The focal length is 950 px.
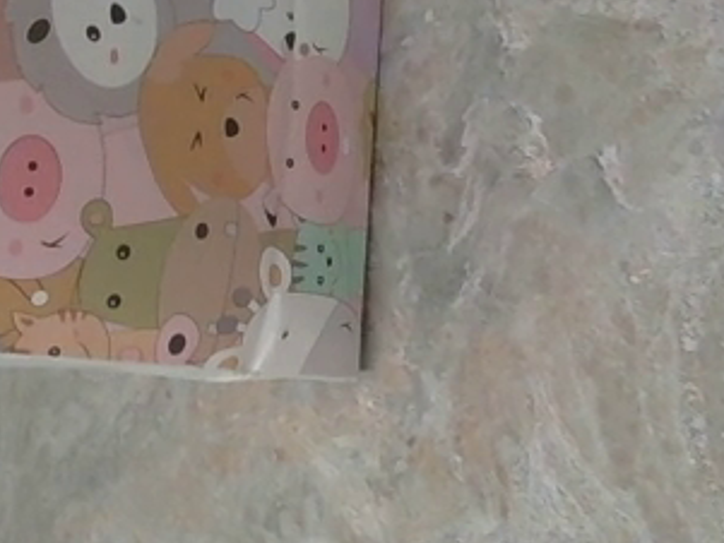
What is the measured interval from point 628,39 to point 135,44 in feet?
0.56

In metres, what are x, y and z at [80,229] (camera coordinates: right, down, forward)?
(-0.093, -0.014, 0.318)

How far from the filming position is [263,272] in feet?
1.21

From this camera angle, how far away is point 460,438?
37.0cm

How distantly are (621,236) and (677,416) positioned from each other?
0.06m

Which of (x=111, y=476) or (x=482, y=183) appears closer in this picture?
(x=482, y=183)

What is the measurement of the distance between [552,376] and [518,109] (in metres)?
0.10

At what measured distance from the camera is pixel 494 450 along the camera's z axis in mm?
356

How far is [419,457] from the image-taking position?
38.6 cm

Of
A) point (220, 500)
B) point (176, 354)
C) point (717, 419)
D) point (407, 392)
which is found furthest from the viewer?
point (220, 500)

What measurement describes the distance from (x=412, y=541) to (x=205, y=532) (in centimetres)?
16.0

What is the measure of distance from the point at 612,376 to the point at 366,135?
0.16m

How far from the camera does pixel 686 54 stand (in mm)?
304

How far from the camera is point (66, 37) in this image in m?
0.31

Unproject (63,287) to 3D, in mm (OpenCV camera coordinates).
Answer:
(-98, 5, 316)

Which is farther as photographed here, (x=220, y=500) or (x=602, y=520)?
(x=220, y=500)

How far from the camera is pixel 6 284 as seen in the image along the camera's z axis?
11.91 inches

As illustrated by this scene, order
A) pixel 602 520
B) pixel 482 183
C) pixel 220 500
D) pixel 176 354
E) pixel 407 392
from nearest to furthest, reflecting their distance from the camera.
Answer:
pixel 602 520
pixel 176 354
pixel 482 183
pixel 407 392
pixel 220 500

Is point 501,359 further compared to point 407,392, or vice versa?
point 407,392

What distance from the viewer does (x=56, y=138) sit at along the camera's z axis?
310 mm

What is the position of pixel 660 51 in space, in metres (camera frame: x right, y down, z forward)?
(0.101, -0.074, 0.312)

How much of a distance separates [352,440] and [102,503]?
248 millimetres

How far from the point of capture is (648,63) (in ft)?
1.03
